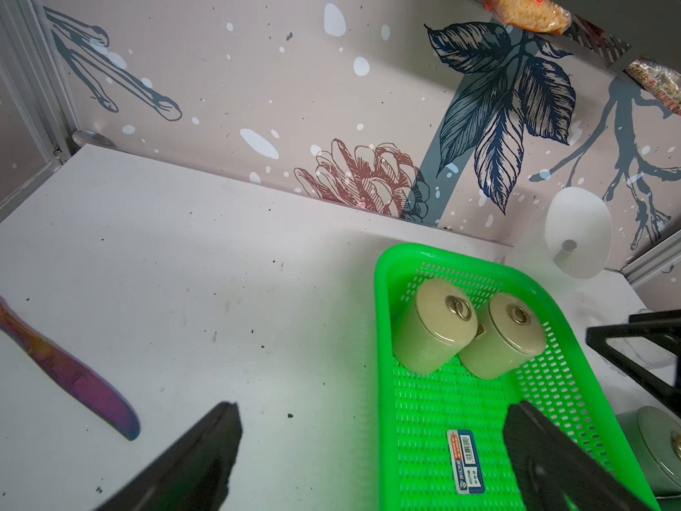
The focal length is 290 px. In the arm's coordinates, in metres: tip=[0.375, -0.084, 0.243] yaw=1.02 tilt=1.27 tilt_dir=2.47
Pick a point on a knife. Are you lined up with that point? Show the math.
Knife: at (58, 367)
Going straight down, the gripper lands at: (285, 497)
Error right in the picture: about -0.213 m
Error up in the picture: about 0.077 m
Picture right, in the arm's axes = (cos(yaw), sin(yaw)) = (cos(1.02), sin(1.02)) = (0.523, 0.852)
Picture up, in the arm's axes = (-sin(yaw), cos(yaw)) = (-0.852, 0.523)
Move = error right * picture right + error up * picture up = -0.213 * (0.523, 0.852) + 0.077 * (-0.852, 0.523) = (-0.177, -0.141) m
Target = tip + move = (0.375, -0.084) + (-0.177, -0.141) = (0.198, -0.225) m
Distance to move = sqrt((-0.177)^2 + (-0.141)^2) = 0.226 m
Lined up (within 0.02 m)? 0.226 >= 0.02, so no
